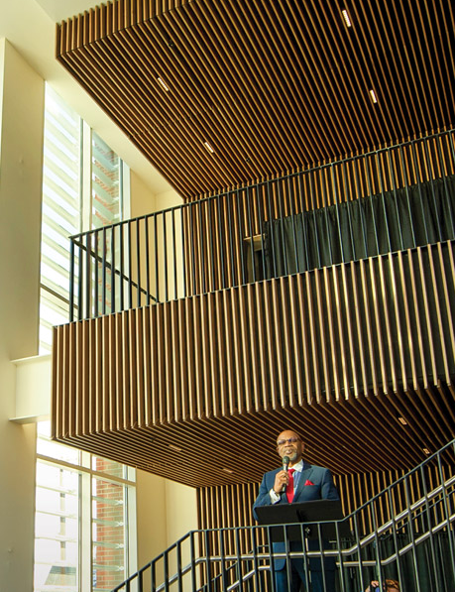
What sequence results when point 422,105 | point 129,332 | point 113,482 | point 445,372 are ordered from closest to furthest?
point 445,372 → point 129,332 → point 422,105 → point 113,482

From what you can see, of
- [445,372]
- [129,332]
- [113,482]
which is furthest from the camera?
[113,482]

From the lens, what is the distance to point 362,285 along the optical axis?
7.34m

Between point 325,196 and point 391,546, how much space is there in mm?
6165

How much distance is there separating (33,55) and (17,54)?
250 mm

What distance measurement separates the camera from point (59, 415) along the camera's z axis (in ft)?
27.2

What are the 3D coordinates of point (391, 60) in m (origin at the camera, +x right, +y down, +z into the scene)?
(1.83, -2.62, 9.15)

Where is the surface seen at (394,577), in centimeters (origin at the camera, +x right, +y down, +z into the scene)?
(148, 252, 659)

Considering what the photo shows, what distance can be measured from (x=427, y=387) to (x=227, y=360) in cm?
201

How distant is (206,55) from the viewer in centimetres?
903

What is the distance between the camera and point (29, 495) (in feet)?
29.9

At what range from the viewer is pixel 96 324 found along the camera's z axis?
8.46 meters

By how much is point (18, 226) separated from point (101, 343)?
2.64 m

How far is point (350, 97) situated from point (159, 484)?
23.8ft

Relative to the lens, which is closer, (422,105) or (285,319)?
(285,319)

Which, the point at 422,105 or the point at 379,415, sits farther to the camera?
the point at 422,105

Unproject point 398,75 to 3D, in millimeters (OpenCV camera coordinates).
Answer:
(1960, -2518, 9377)

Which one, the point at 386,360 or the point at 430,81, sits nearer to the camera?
the point at 386,360

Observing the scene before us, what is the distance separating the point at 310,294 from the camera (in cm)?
753

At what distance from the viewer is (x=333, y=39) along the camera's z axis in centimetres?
884

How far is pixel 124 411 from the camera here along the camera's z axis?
7.95 metres

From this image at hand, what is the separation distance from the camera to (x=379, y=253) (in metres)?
7.73

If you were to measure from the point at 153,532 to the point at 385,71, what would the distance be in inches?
315
